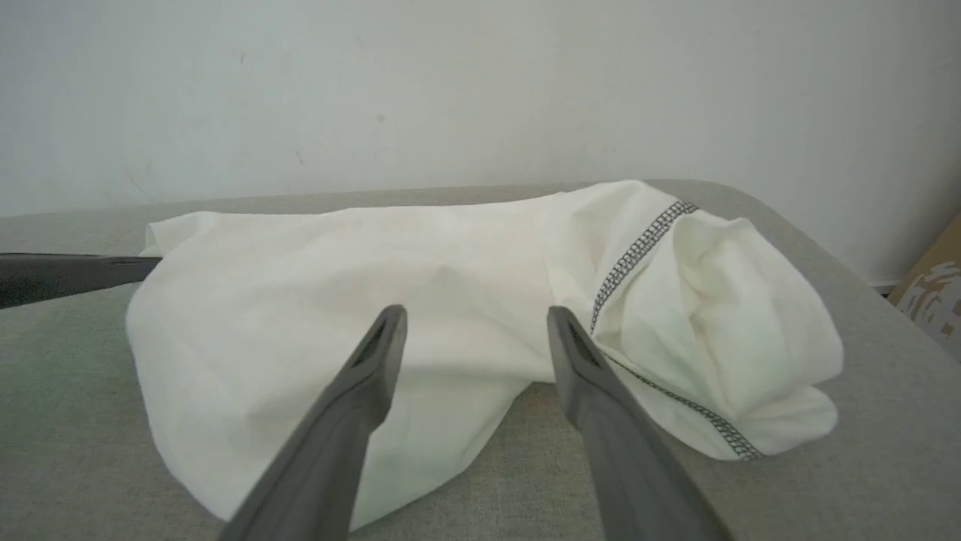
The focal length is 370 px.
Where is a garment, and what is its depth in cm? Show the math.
Position in the image: (268, 288)
Endpoints: (140, 380), (833, 329)
Size in pixels = sqrt((833 - 140)^2 + (380 - 329)^2) = 695 px
Actual size ≈ 28.1 cm
Depth = focal length * actual size / size in pixels = 370 * 28.1 / 695 = 15.0 cm
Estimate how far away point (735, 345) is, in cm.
12.9
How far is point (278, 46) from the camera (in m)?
0.42
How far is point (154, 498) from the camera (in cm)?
15.5
